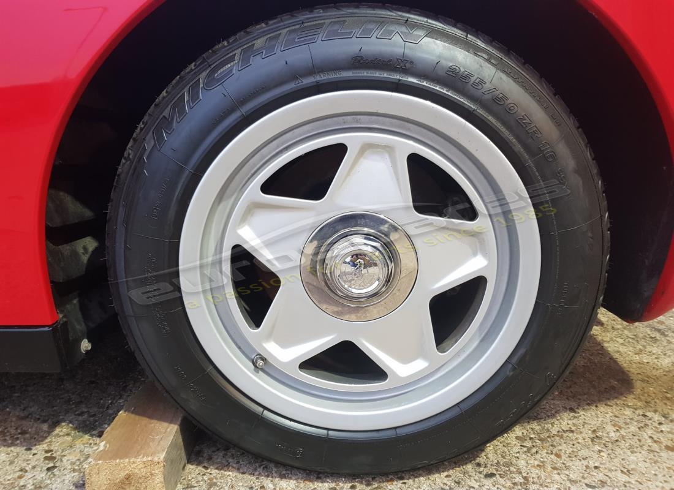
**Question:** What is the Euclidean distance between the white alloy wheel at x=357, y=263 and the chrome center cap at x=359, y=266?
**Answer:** 5 mm.

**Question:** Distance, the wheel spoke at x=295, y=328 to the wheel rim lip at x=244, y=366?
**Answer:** 86 mm.

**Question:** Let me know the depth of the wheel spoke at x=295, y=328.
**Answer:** 679 mm.

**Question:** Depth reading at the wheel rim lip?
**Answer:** 692 mm.

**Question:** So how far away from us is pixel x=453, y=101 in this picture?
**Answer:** 604 mm.

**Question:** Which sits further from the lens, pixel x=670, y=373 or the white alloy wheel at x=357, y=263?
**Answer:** Pixel x=670, y=373.

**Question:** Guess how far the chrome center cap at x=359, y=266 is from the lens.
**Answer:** 652 mm.

